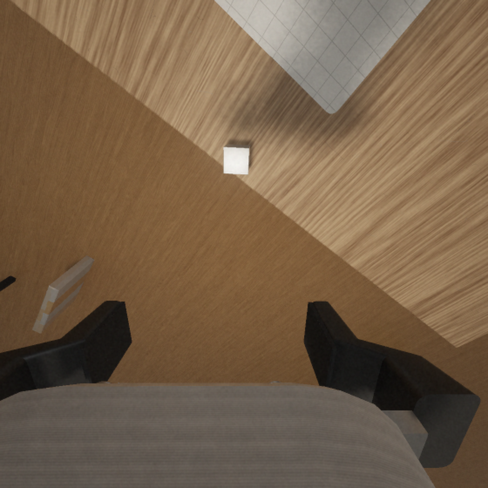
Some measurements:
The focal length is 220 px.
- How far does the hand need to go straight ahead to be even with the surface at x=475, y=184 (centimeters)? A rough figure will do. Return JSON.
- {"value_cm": 26}
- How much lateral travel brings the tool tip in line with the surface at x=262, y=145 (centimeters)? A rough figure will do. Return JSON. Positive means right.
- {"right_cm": 4}
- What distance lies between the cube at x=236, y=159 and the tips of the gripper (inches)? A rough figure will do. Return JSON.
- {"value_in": 10}
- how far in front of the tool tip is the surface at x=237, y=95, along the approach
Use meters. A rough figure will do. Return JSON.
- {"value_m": 0.26}
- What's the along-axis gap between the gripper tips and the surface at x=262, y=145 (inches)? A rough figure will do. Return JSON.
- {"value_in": 11}
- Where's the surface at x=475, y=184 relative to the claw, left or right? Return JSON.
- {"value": "right"}
